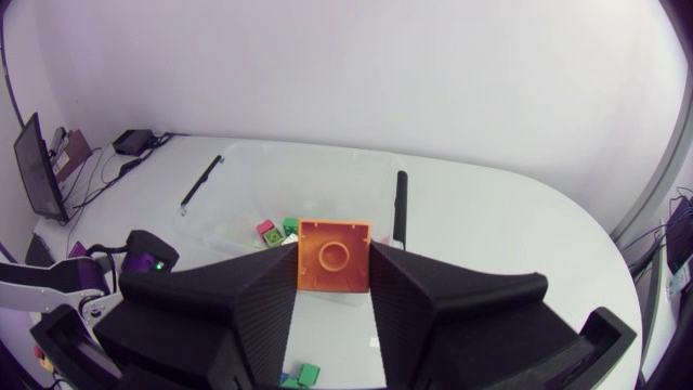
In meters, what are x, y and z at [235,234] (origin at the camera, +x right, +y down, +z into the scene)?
(-0.175, 0.090, 0.397)

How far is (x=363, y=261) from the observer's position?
0.329ft

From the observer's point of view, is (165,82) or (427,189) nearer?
(427,189)

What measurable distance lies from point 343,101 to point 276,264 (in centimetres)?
55.4

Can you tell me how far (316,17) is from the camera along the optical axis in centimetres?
44.5

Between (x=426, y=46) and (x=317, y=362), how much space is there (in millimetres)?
605

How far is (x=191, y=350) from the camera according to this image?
27 millimetres

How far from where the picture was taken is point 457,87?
475 mm

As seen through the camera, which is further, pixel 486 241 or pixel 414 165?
pixel 414 165

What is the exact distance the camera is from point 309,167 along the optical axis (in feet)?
1.24

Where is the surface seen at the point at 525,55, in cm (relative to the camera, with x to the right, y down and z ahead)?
(41.0, -27.5, 36.2)

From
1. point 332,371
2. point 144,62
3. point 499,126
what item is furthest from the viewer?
point 144,62

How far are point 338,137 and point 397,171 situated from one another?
1.198ft

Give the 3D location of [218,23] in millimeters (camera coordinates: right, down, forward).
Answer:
(-300, -404, 475)

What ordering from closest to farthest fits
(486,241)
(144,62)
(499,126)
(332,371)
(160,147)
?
(332,371) < (486,241) < (499,126) < (144,62) < (160,147)

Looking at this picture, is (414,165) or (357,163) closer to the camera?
(357,163)

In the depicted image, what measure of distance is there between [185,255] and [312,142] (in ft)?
1.46

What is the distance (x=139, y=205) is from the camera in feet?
1.78

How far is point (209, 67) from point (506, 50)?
2.460 ft

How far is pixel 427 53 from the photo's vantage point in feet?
1.46

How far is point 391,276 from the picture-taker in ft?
0.22

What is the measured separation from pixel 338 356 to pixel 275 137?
59.5 centimetres

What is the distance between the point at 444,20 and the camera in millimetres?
382
